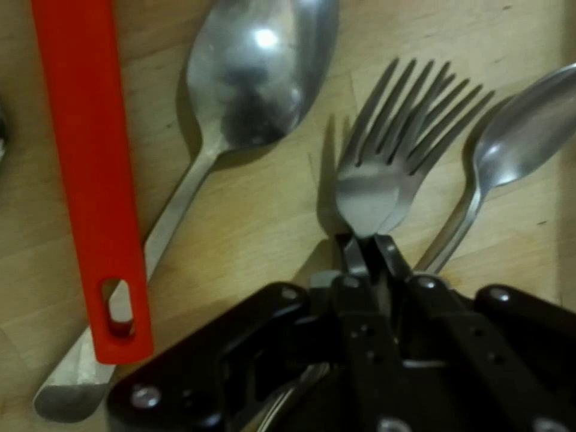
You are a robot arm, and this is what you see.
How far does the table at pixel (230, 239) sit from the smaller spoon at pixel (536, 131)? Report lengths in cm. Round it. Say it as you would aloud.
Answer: Twelve centimetres
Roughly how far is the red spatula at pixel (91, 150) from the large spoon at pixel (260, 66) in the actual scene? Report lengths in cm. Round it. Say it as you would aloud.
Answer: Six centimetres
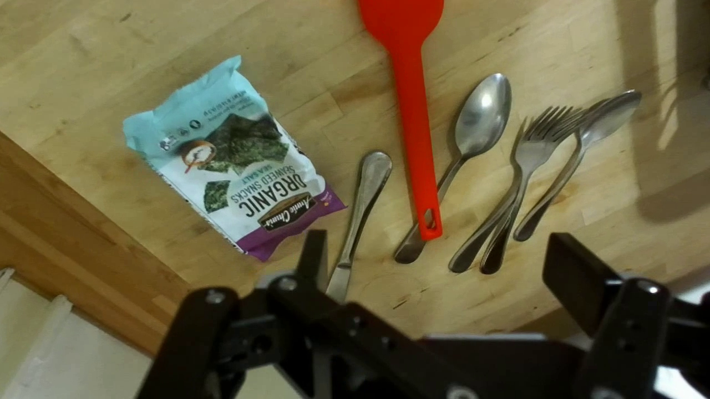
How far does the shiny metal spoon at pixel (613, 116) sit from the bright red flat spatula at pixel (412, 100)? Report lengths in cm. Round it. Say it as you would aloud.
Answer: Seventeen centimetres
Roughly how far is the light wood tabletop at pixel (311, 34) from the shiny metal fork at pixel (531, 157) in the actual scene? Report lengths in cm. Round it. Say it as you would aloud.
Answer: Twenty-one centimetres
